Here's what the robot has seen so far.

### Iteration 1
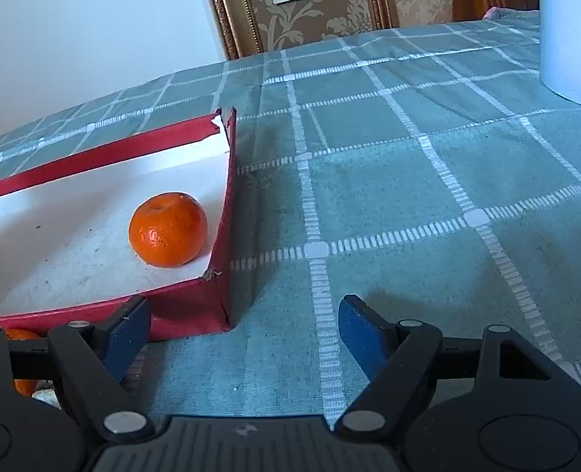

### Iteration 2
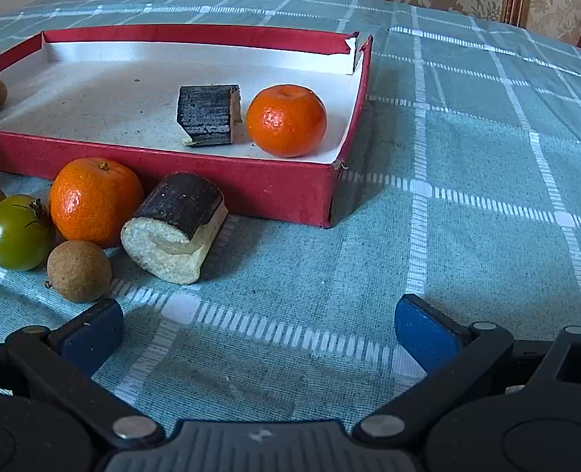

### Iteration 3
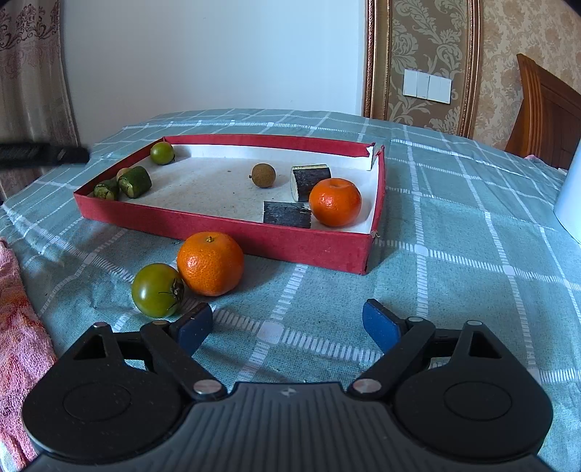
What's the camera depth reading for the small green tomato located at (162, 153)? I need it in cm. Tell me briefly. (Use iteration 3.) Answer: Depth: 33.8 cm.
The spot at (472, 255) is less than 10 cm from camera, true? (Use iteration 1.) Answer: No
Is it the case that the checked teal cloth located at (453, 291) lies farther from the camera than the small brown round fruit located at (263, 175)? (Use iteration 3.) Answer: No
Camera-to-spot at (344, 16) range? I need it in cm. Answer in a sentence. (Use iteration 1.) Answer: The depth is 81.1 cm.
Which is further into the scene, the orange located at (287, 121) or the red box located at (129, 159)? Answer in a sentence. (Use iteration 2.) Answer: My answer is the orange.
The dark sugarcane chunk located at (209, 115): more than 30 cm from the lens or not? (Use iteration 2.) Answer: No
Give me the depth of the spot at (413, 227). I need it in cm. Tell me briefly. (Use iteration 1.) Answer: Around 21.2 cm.
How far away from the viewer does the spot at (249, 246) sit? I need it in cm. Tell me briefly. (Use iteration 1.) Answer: 22.6 cm or so.
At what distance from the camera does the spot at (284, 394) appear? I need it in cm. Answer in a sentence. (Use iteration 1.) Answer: It's about 14.9 cm away.
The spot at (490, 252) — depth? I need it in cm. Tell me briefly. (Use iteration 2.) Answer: 18.6 cm or so.
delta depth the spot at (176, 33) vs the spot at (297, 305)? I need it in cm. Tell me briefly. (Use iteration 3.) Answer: Estimated 51.8 cm.
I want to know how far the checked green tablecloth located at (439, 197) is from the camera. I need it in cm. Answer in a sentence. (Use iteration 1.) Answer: It's 22.6 cm away.
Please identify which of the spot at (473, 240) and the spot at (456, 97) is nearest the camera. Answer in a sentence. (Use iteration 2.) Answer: The closer one is the spot at (473, 240).
